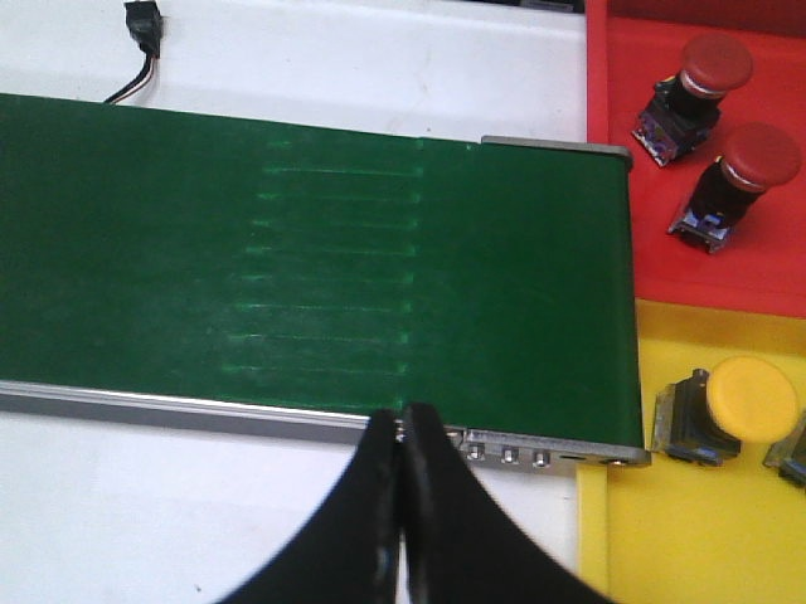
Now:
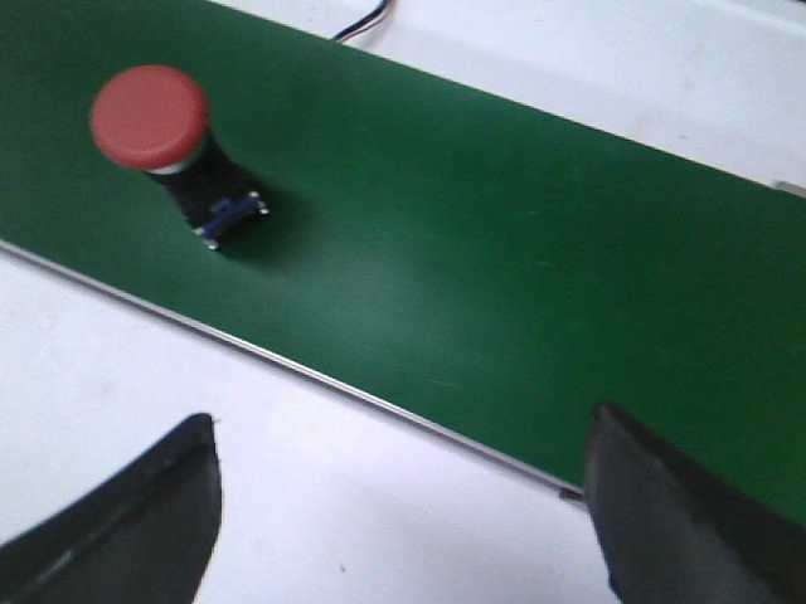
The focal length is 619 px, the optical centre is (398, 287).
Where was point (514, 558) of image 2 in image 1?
hidden
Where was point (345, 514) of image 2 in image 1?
[192, 537]
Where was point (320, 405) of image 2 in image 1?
[148, 442]
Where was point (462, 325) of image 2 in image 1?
[246, 315]
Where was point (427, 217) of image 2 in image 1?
[196, 231]
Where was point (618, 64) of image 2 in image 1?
[364, 82]
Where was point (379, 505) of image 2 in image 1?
[225, 518]
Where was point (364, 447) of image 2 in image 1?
[200, 468]
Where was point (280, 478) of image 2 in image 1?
[119, 524]
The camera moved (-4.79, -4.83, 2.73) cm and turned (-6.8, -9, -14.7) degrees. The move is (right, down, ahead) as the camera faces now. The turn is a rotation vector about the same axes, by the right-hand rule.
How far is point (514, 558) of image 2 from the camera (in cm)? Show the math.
In image 1: hidden, so can't triangulate
Depth ≈ 29.4 cm
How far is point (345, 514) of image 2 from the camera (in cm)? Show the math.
In image 1: (192, 537)
Lens distortion: small
Without the rotation = (192, 537) rotated by (6.8, 9, 14.7) degrees = (257, 404)
Disparity in y = 404 − 514 = -110 px
Pixels from centre = 404 − 287 = 117 px
Depth = (focal length × move down − pixels from centre × move ahead) / disparity = (619 × (-4.83) − 117 × 2.73) / (-110) = (-2989.77 − 319.41) / (-110) = -3309.18 / (-110) = 30.1 cm
